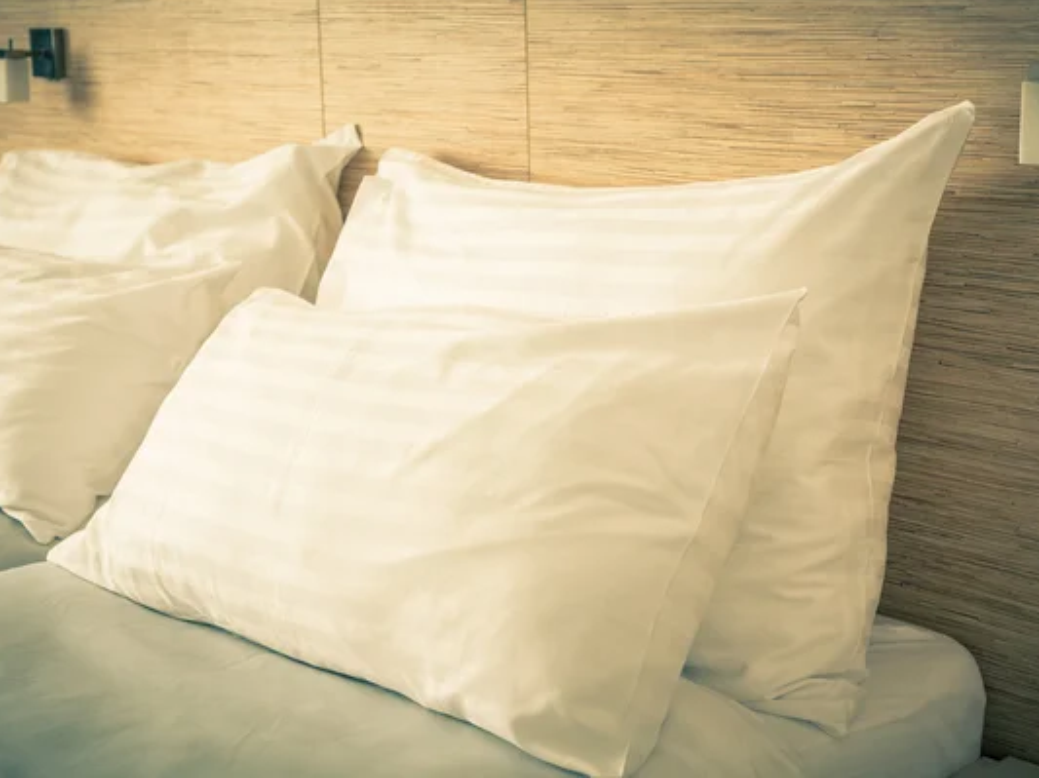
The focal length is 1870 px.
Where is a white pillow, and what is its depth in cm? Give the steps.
Pixel: (700, 262)
Edge pixels: (390, 151), (882, 519)
Apparent size = √((882 − 390)² + (519 − 151)²) = 614 px
Real size ≈ 74.0 cm
Depth = focal length × real size / apparent size = 1870 × 74.0 / 614 = 225.4 cm
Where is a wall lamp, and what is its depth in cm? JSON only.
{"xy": [30, 65], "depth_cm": 384.9}
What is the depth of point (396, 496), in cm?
211.7
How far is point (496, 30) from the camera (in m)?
2.883
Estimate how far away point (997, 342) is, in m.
2.350
